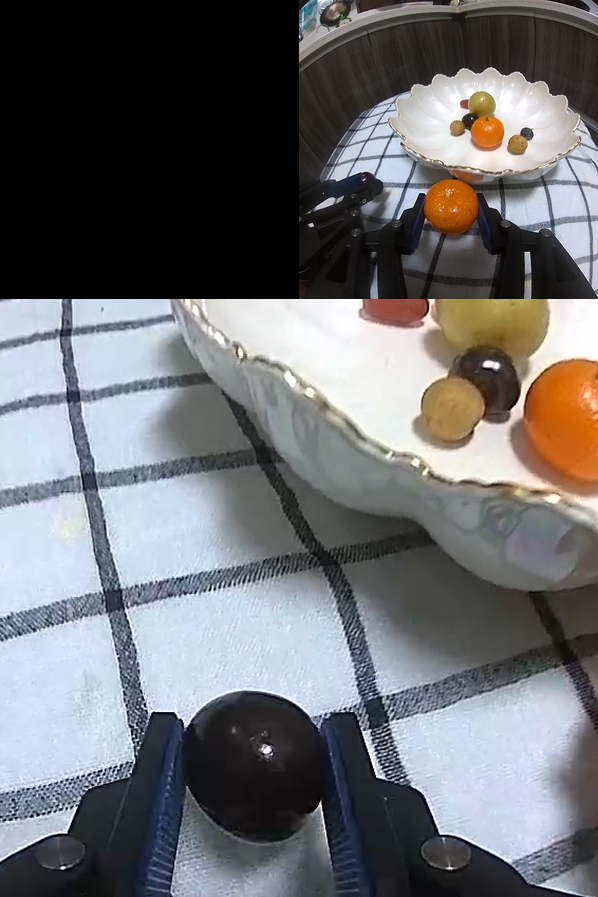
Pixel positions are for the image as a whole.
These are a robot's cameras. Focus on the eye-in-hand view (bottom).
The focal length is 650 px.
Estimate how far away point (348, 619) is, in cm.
17.9
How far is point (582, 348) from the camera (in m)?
0.272
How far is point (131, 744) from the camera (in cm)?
15.3
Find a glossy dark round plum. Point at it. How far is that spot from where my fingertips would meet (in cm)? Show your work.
Where the fingertips would meet: at (248, 735), depth ≈ 13.1 cm
Glossy dark round plum: at (252, 776), depth ≈ 10.3 cm
Ahead = object depth − fingertip depth = 10.3 − 13.1 = -2.8 cm
Right of the fingertips ≈ 0.1 cm
Down from the fingertips ≈ 0.0 cm
Total distance = √(ahead² + right² + down²) = √((-2.8)² + 0.1² + 0.0²) = 2.8 cm
